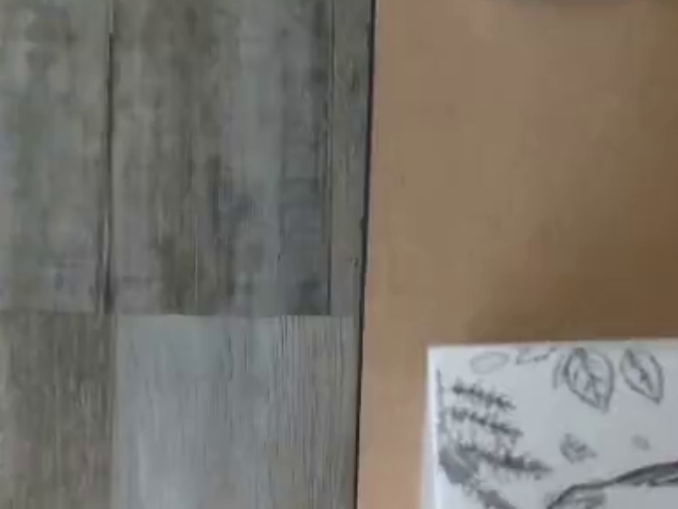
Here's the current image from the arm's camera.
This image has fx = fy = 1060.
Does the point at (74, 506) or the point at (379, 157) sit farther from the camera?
the point at (74, 506)

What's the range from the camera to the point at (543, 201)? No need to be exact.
34 cm

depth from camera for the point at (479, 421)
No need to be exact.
15 cm

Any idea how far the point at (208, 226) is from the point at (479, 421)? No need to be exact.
28 cm

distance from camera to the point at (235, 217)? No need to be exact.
42 cm

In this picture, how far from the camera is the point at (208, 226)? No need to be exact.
42 cm

